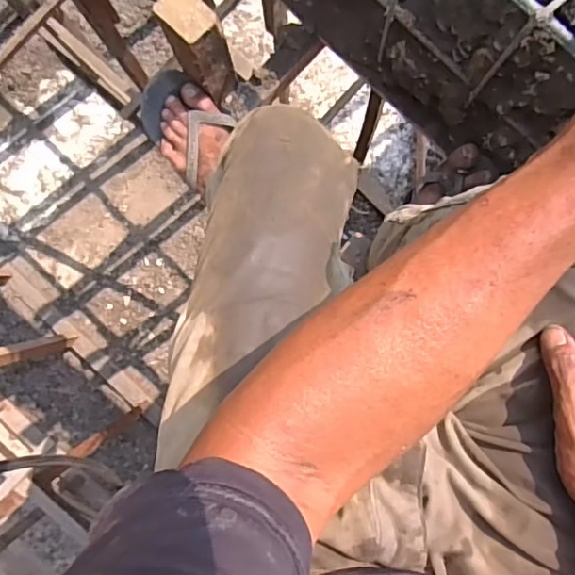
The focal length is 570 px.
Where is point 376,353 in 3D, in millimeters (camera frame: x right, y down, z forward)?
(40, 29, 253)

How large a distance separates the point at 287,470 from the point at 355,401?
1.69 inches

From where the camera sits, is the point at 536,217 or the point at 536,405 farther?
the point at 536,405

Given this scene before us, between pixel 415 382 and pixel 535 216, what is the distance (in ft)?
0.293

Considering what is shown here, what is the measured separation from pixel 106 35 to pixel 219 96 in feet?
2.218

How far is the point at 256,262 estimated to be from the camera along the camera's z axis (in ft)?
1.419

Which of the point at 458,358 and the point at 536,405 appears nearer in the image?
the point at 458,358

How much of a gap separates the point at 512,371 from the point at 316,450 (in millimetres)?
202

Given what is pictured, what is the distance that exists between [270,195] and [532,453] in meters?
0.270

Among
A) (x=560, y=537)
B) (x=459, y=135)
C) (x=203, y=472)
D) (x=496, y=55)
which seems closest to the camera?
(x=203, y=472)

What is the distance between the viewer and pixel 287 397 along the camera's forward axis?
256mm

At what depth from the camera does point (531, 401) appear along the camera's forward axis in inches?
15.29

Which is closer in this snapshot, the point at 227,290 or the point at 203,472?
the point at 203,472

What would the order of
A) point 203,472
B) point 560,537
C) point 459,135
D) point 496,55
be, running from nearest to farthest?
point 203,472 → point 560,537 → point 496,55 → point 459,135

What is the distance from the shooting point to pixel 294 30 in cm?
87.3

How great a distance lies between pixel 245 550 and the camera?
21.3 centimetres

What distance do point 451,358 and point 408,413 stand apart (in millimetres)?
33

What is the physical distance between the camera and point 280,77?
2.966 ft

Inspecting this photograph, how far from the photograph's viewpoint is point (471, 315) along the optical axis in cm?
24.9

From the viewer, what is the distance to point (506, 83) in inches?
26.02

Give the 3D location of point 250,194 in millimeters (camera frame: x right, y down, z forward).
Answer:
(-29, -74, 460)

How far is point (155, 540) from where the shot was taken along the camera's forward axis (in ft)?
0.689

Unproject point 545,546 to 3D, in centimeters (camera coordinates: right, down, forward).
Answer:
(17.0, 17.1, 37.0)
